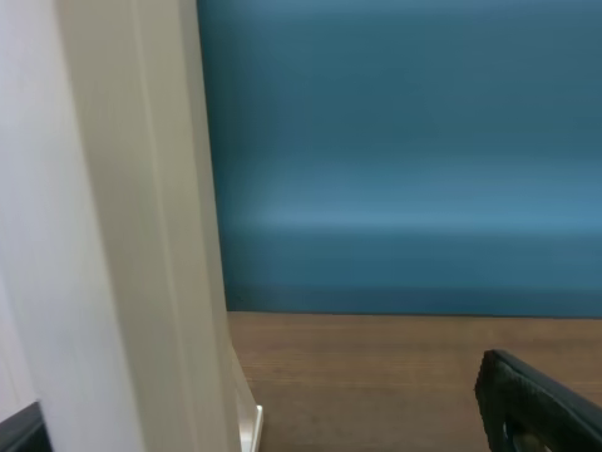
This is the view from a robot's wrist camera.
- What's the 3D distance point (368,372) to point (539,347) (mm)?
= 143
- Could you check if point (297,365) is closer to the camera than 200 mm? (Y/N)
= N.
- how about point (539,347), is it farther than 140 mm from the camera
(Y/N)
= Y.
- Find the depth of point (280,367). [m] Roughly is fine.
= 0.33
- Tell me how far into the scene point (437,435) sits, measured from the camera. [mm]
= 270
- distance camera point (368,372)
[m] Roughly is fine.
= 0.32
